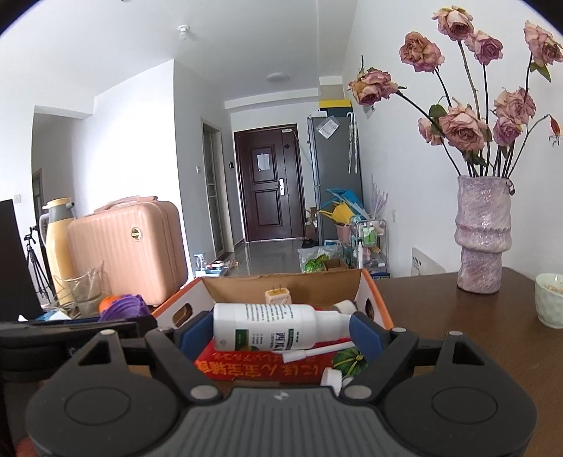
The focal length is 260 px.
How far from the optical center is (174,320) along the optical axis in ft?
1.33

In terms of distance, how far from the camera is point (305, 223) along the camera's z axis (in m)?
4.91

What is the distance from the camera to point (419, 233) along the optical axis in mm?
1337

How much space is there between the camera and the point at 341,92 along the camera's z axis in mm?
3175

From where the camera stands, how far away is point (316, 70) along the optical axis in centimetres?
313.0

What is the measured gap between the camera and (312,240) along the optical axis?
4285mm

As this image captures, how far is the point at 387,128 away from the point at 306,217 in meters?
3.25

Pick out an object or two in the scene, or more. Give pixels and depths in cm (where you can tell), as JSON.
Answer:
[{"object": "green-and-white label", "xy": [278, 327], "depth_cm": 13.3}, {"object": "white tape roll", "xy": [347, 307]}, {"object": "pale green bowl", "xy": [549, 301]}]

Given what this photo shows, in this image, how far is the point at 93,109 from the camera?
2.51 meters

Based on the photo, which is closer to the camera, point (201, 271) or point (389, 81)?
point (389, 81)

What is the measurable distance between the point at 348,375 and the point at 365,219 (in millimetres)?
2164

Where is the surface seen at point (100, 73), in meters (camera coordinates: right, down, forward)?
(-2.208, -2.184, 2.000)

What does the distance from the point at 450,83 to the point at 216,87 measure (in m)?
3.81

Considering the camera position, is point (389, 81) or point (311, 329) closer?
point (311, 329)

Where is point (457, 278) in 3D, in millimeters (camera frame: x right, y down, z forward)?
(404, 56, 504)

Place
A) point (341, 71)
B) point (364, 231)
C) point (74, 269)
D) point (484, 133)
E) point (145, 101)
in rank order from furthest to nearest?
point (341, 71)
point (145, 101)
point (364, 231)
point (74, 269)
point (484, 133)

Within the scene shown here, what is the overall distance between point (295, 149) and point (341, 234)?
8.518 ft

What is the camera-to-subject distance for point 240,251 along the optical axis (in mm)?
4502
